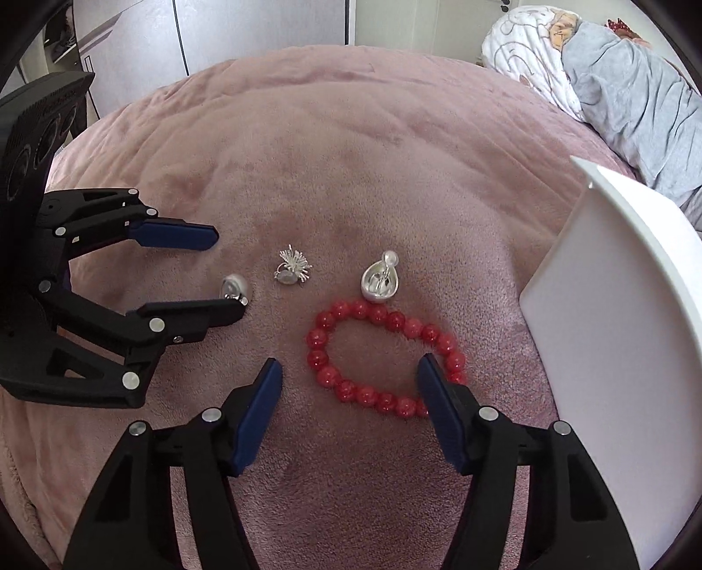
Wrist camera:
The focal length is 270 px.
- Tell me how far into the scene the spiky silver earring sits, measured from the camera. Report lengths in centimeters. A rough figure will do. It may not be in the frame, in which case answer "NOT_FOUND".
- Somewhere near 14 centimetres.
